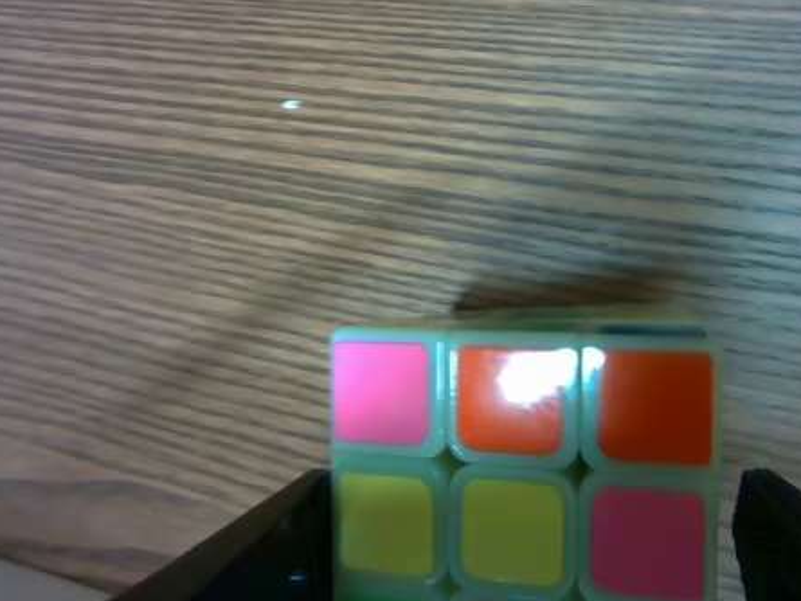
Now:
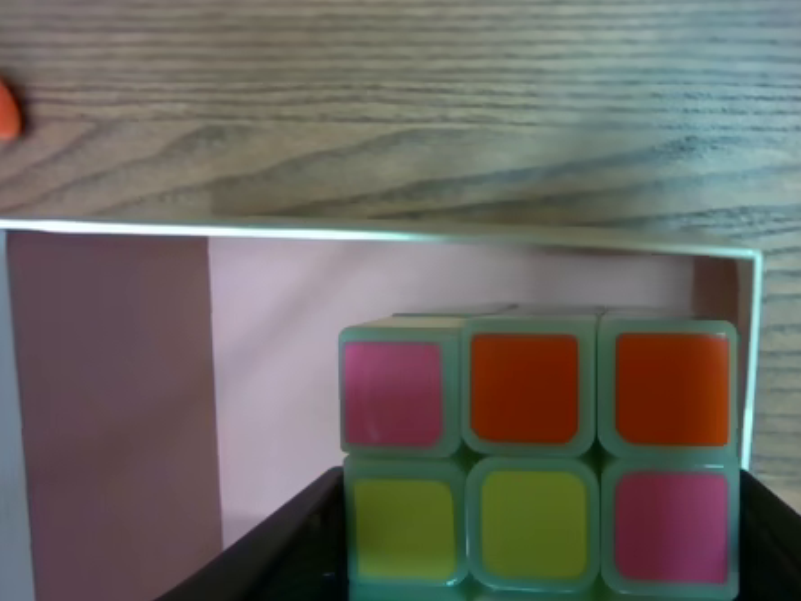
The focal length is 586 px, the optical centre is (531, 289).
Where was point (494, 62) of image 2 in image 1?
[234, 424]
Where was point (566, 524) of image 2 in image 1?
moved
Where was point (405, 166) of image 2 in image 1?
[119, 525]
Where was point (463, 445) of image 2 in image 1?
moved
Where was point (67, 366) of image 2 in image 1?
out of view
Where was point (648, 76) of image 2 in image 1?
hidden
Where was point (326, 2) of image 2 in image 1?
[56, 302]
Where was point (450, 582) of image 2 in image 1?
moved
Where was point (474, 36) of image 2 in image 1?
[215, 387]
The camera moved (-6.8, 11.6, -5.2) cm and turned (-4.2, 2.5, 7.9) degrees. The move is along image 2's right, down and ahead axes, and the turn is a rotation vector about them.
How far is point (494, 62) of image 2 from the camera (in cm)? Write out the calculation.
Same point in image 1: (234, 424)
Lens distortion: small
Without the rotation = (234, 424) rotated by (4.2, -2.5, -7.9) degrees = (225, 423)
Parallax in y = 423 − 62 = 361 px
Pixels from centre = 423 − 289 = 134 px
Depth = (focal length × move down − pixels from centre × move ahead) ÷ parallax = (586 × 11.6 − 134 × (-5.2)) ÷ 361 = (6797.6 − (-696.8)) ÷ 361 = 7494.4 ÷ 361 = 20.8 cm
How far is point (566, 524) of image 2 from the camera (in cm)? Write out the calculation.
Same point in image 1: it moved, so can't triangulate
Estimated depth ≈ 8.0 cm
